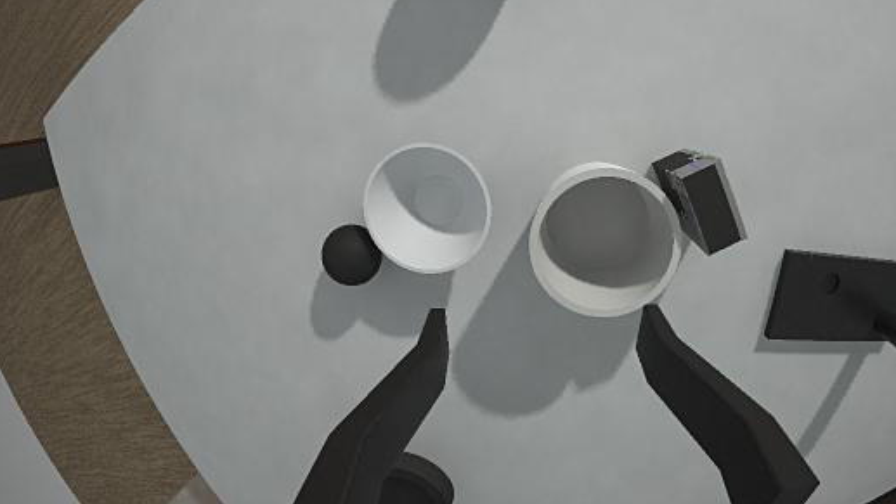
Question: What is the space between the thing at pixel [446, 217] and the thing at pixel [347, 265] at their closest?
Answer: ~0.013 m

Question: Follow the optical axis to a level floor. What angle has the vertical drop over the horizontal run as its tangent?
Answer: ~69 deg

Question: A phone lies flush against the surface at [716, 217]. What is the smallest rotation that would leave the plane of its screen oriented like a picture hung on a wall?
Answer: ~90 deg

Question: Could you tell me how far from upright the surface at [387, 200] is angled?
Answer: ~33 deg

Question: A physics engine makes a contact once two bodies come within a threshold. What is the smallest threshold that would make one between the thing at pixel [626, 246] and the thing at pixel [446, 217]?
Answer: ~0.026 m

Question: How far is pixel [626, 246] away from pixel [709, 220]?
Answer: ~0.083 m

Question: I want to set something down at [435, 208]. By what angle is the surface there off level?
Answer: ~0 deg

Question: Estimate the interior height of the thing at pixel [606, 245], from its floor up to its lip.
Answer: ~0.060 m

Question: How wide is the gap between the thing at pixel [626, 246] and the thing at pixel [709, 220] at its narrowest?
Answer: ~0.007 m

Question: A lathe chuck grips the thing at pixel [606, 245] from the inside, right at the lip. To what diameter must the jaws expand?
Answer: ~0.074 m

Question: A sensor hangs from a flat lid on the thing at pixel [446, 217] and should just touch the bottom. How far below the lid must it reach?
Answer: ~0.033 m

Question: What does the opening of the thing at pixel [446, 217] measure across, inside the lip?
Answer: ~0.076 m

